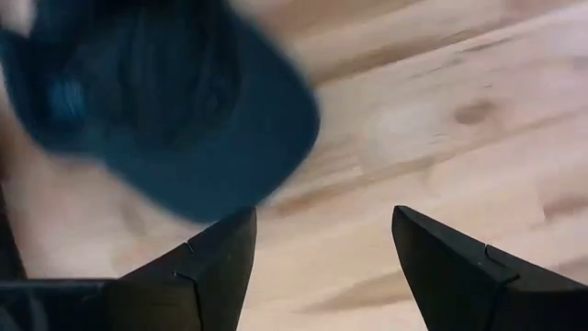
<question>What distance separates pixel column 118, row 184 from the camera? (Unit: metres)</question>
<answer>The depth is 0.275 meters.</answer>
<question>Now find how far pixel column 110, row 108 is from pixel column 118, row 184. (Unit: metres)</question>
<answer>That's roughly 0.070 meters.</answer>
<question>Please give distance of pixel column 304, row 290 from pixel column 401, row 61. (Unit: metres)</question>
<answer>I get 0.227 meters.</answer>
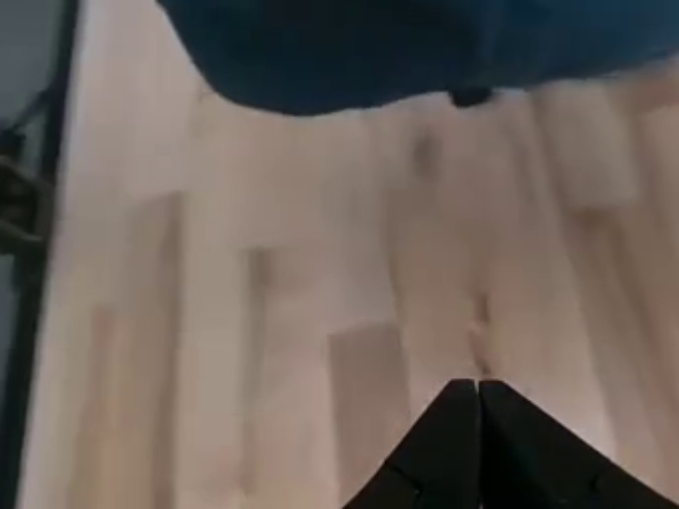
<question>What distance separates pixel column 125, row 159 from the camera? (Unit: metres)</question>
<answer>The depth is 0.460 meters.</answer>
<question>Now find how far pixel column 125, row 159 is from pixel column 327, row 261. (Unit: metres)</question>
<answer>That's roughly 0.176 meters.</answer>
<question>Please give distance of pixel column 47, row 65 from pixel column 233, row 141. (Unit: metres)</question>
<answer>I get 0.195 meters.</answer>
